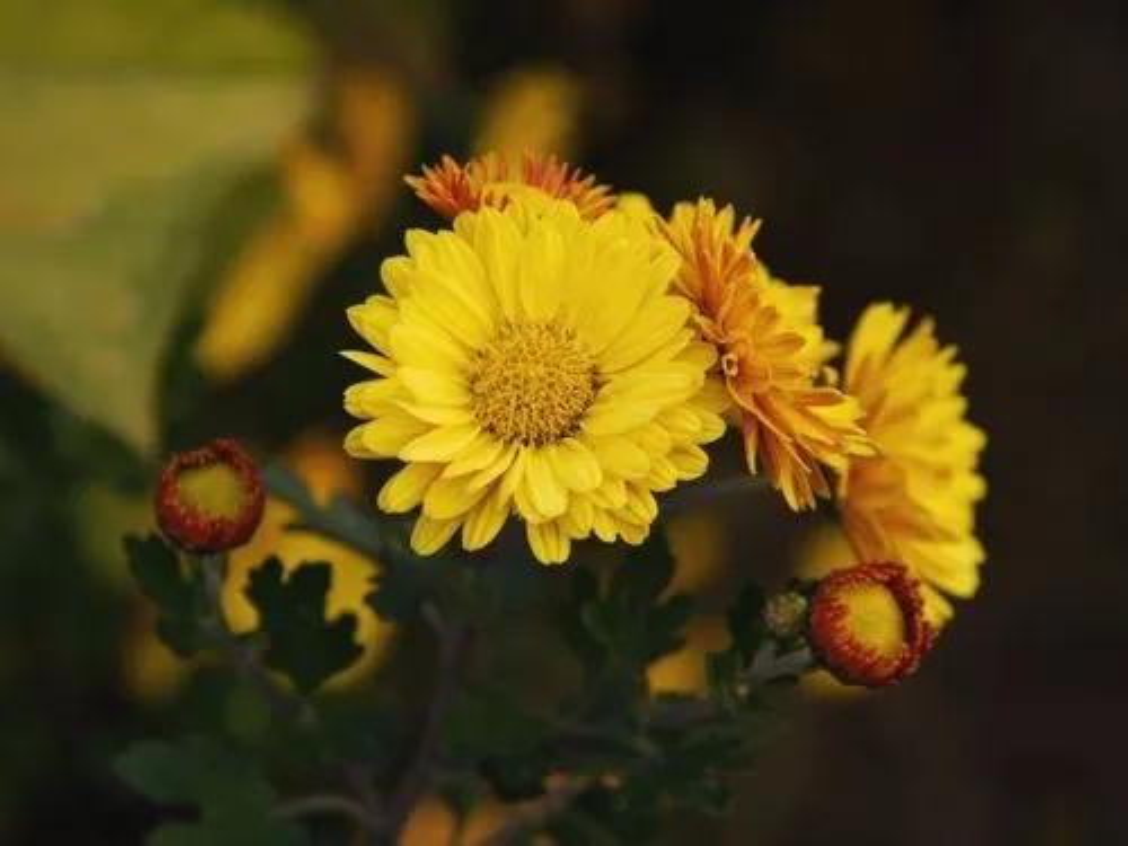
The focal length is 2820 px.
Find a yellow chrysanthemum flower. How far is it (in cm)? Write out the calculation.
Position in the image: (531, 377)
Edges: (346, 395), (711, 364)
Apparent span = sqrt((711 - 346)**2 + (395 - 364)**2) = 366 px
Physical span ~ 4.2 cm
Distance from the camera = focal length * physical span / apparent span = 2820 * 4.2 / 366 = 32.4 cm
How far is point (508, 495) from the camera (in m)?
0.32
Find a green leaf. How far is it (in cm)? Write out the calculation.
Position in the image: (301, 623)
Edges: (267, 560), (328, 677)
Apparent span = sqrt((328 - 267)**2 + (677 - 560)**2) = 132 px
Physical span ~ 1.7 cm
Distance from the camera = focal length * physical span / apparent span = 2820 * 1.7 / 132 = 36.3 cm
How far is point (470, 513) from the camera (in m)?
0.32
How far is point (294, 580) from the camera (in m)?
0.36
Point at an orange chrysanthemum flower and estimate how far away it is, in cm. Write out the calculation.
Position in the image: (914, 456)
Edges: (887, 303), (937, 623)
Apparent span = sqrt((937 - 887)**2 + (623 - 303)**2) = 324 px
Physical span ~ 4.0 cm
Distance from the camera = focal length * physical span / apparent span = 2820 * 4.0 / 324 = 34.8 cm
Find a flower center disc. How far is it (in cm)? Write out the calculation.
Position in the image: (531, 384)
Edges: (479, 423), (580, 346)
Apparent span = sqrt((580 - 479)**2 + (423 - 346)**2) = 127 px
Physical span ~ 1.5 cm
Distance from the camera = focal length * physical span / apparent span = 2820 * 1.5 / 127 = 33.3 cm
